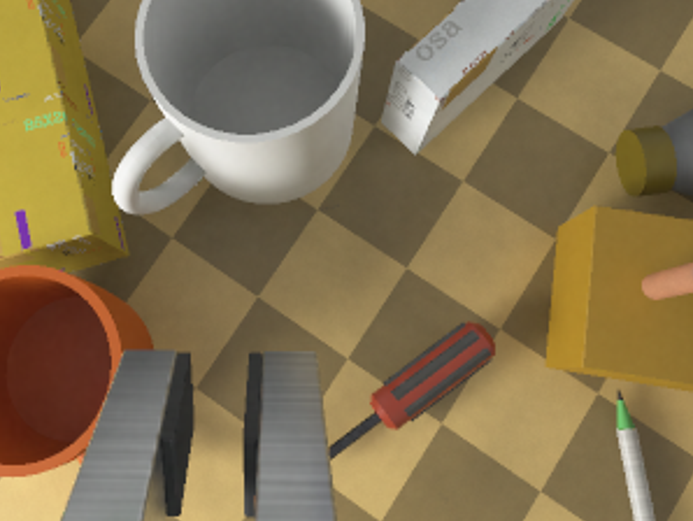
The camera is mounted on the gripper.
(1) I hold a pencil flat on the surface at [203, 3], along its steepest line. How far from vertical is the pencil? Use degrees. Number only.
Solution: 0
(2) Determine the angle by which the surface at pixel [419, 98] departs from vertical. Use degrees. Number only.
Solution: 1
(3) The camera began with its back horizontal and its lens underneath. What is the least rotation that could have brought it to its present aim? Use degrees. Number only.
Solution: 8
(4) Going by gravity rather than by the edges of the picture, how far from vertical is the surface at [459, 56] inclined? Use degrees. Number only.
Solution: 90
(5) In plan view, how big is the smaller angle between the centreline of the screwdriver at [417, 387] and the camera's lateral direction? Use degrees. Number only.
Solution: 37
